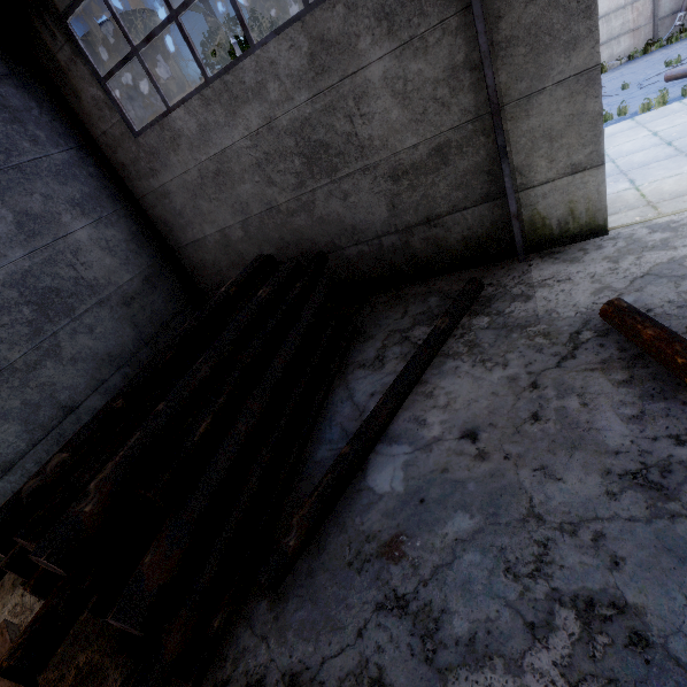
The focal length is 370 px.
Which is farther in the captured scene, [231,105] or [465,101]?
[231,105]

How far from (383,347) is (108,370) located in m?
5.82

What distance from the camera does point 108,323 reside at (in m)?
7.84

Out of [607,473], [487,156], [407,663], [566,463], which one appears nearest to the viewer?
[407,663]

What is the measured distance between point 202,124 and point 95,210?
122 inches

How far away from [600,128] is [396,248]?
3.59 m

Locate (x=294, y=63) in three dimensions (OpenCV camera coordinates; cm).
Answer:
(-81, -458, 615)

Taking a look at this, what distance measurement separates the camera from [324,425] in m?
5.46

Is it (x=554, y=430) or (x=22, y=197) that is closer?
(x=554, y=430)

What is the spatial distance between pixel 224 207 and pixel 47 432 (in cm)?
564

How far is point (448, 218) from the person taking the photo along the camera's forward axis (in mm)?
6967

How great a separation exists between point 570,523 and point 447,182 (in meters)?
5.56

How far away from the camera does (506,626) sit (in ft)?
9.08

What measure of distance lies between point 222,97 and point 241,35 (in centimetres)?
2237

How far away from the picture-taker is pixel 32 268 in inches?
267

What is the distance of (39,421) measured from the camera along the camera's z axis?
21.2 feet

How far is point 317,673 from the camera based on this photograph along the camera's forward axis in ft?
9.83

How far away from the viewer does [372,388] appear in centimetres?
569

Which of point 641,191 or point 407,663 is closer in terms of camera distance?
point 407,663

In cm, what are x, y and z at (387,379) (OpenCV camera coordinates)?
(68, 57, 572)

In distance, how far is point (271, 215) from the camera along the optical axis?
7973mm

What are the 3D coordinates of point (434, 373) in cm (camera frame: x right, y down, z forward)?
(132, 46, 538)

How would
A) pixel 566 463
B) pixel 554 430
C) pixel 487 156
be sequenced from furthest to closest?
pixel 487 156, pixel 554 430, pixel 566 463
